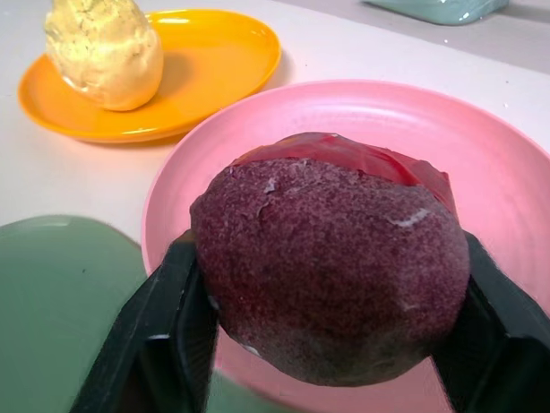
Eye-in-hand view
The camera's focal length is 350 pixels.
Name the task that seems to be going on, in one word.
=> Pick-and-place
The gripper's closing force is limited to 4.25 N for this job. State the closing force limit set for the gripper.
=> 4.25 N
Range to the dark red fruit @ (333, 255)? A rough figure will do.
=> Around 2 in
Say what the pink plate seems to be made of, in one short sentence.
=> It seems to be made of plastic.
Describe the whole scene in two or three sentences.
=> A black gripper holds a rounded, dark purplish-red object above a pink plate on a white surface. A green plate is at the lower left, and an orange plate with a lumpy yellow object on it is at the upper left. Part of a teal object is visible at the top edge.
